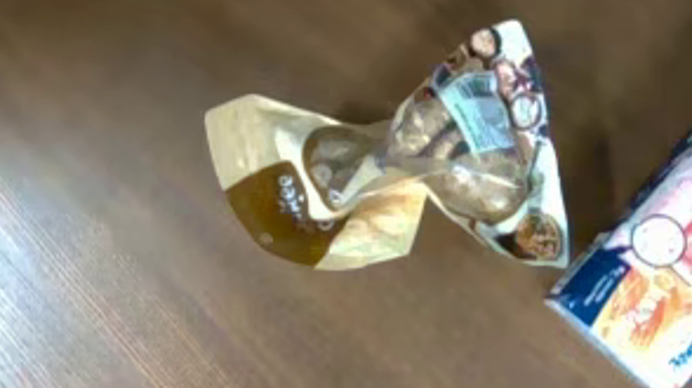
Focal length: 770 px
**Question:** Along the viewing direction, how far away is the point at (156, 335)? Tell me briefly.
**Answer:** About 0.491 m from the camera.

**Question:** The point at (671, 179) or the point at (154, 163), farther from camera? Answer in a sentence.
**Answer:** The point at (154, 163) is the farther one.

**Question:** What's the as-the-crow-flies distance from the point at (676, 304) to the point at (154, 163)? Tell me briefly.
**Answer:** About 0.322 m.

